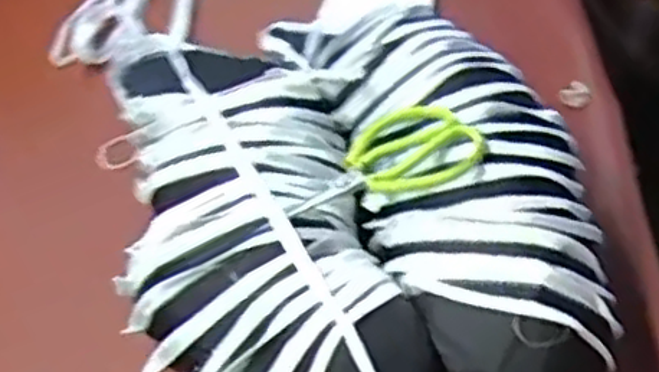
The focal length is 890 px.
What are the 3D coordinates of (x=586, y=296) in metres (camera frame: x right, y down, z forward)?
(0.190, 0.082, 0.652)

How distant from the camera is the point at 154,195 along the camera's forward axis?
0.778 m

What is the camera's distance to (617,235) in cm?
85.4

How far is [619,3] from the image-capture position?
4.931ft

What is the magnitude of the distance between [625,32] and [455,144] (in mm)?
908

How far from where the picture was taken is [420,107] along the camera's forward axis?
2.453 feet

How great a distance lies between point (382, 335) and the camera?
601 millimetres

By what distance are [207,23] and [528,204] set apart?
0.578m

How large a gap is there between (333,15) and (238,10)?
5.57 inches

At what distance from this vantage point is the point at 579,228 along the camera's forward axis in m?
0.689

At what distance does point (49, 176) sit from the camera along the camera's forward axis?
4.430ft

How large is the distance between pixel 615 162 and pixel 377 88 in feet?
0.928

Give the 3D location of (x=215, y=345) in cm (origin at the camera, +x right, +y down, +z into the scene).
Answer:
(-7.8, 11.0, 63.5)

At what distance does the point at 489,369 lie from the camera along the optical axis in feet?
2.038

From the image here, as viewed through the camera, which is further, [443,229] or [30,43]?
[30,43]

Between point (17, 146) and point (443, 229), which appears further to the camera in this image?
point (17, 146)

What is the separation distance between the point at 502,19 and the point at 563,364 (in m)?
0.598

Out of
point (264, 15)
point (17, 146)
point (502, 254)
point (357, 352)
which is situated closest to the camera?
point (357, 352)

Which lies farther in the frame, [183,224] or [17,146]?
[17,146]

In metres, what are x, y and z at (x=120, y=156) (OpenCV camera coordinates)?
(-0.236, -0.034, 1.040)

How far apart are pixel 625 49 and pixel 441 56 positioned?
83.9 centimetres

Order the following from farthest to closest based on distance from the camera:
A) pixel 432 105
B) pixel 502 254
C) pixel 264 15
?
pixel 264 15
pixel 432 105
pixel 502 254

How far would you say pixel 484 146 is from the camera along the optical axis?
70.5 cm
